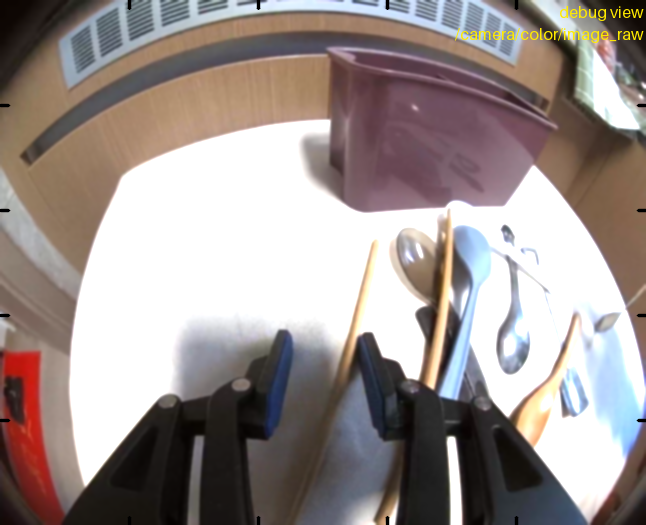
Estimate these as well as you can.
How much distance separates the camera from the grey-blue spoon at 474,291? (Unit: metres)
0.126 m

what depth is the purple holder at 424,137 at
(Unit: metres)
0.123 m

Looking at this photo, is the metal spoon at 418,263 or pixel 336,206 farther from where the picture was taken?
Pixel 336,206

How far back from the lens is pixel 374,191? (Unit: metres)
0.159 m

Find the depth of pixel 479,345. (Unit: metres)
0.125 m

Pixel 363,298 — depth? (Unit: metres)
0.140 m

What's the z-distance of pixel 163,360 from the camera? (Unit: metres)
0.114 m

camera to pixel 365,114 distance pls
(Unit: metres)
0.113 m

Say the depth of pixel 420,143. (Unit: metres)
0.126 m

